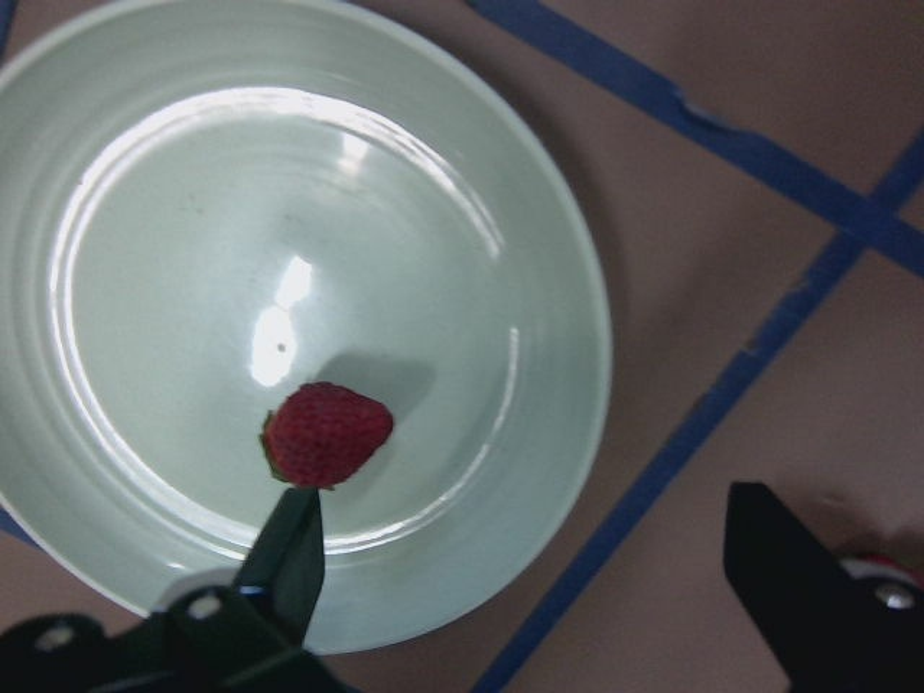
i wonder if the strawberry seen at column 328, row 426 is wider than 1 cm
Yes.
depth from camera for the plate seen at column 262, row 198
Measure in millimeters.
About 187 mm.
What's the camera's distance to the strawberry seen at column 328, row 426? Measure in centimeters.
About 18.6 cm.
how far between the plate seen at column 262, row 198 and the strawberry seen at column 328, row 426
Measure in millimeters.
About 66 mm.
